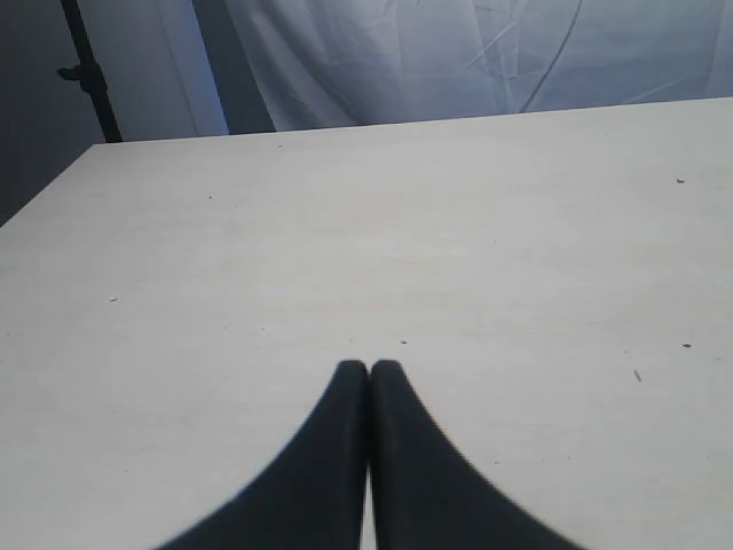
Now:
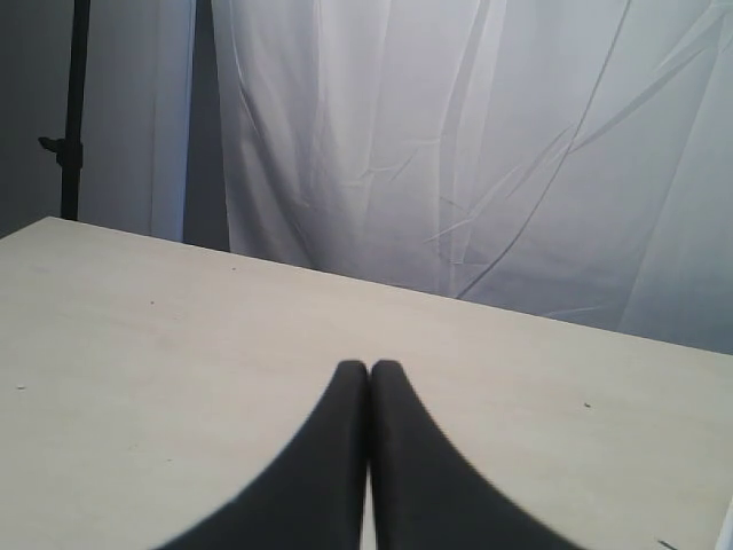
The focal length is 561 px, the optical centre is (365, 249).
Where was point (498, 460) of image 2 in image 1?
[590, 259]
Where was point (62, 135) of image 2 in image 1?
[77, 62]
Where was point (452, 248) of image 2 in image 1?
[502, 60]
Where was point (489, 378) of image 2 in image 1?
[566, 183]
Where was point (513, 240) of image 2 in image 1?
[568, 30]
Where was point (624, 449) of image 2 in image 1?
[729, 216]
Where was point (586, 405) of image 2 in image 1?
[680, 180]
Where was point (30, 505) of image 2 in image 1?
[152, 397]
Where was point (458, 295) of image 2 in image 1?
[520, 109]
